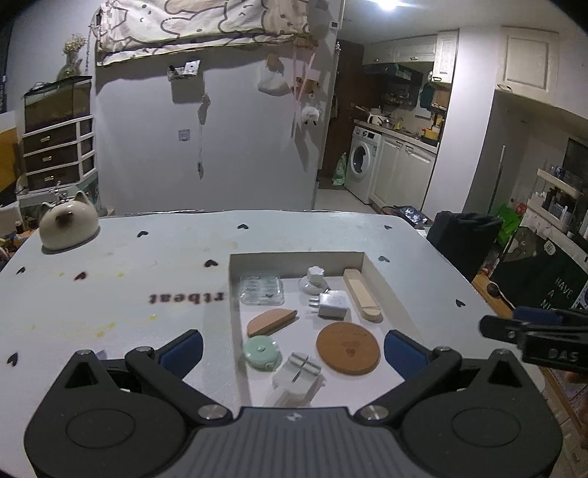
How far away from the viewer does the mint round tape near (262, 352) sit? 362 millimetres
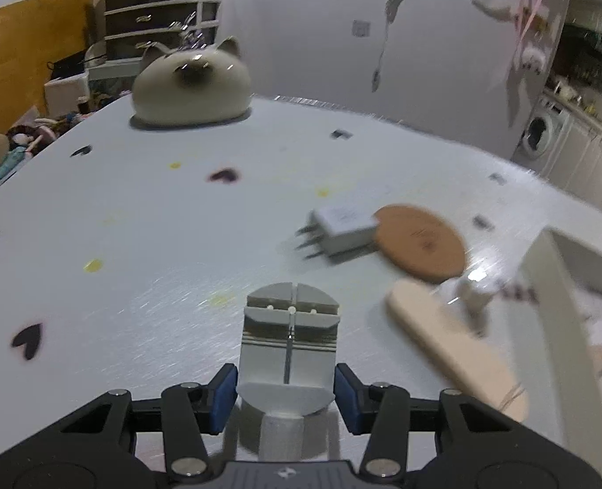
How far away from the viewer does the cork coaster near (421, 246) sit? 275 millimetres
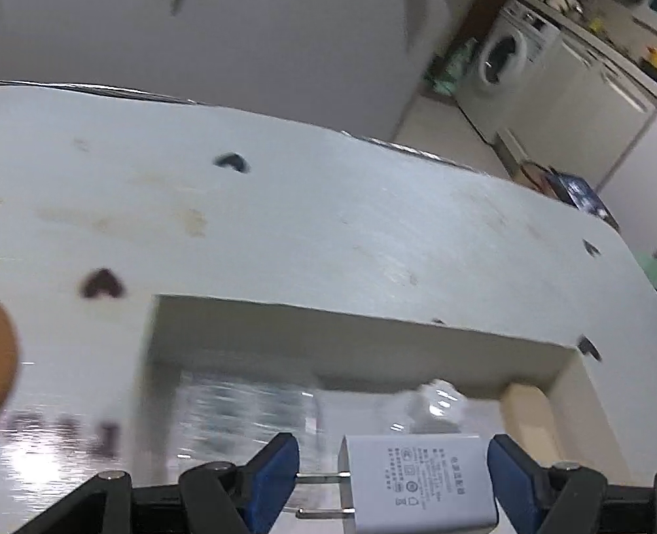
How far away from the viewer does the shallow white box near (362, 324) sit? 259 millimetres
